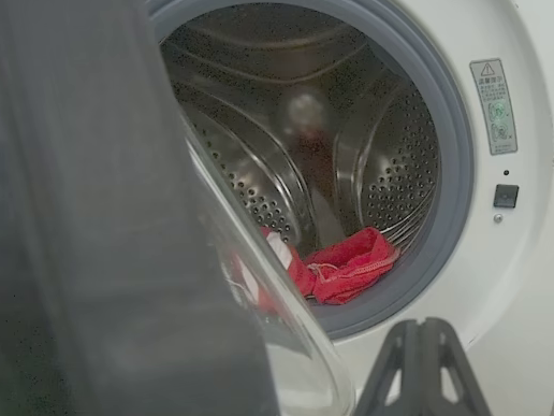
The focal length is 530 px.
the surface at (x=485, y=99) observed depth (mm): 435
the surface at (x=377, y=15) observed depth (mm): 425
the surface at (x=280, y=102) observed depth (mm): 821
